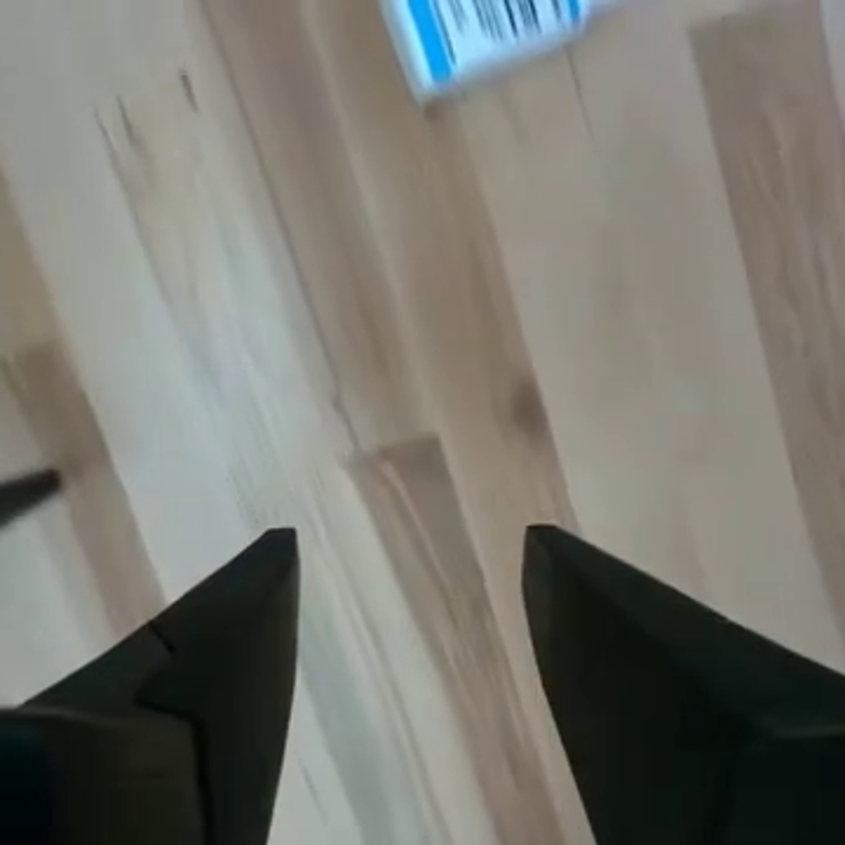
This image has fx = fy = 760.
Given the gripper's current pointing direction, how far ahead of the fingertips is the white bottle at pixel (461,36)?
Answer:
17.9cm
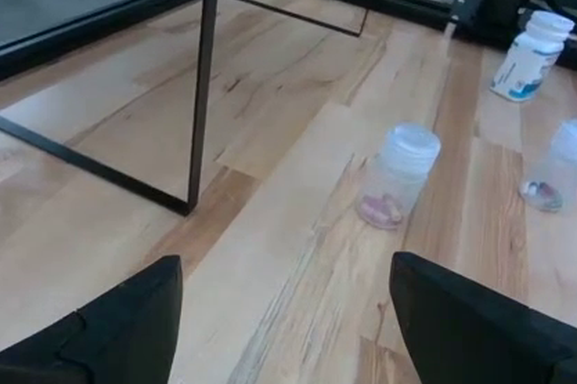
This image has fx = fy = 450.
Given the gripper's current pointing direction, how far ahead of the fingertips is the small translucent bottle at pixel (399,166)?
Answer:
15.7cm
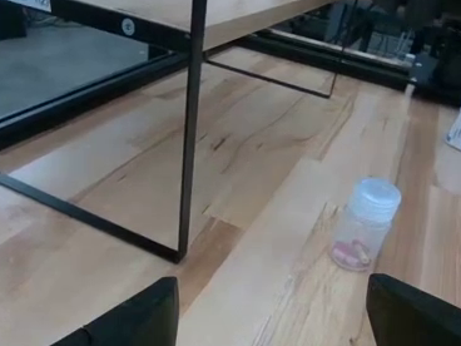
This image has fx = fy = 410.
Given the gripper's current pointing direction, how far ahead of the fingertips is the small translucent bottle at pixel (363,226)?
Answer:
16.1cm
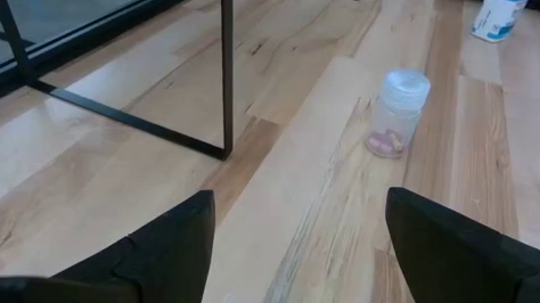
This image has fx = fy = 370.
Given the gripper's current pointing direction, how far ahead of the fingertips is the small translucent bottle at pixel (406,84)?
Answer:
16.1cm
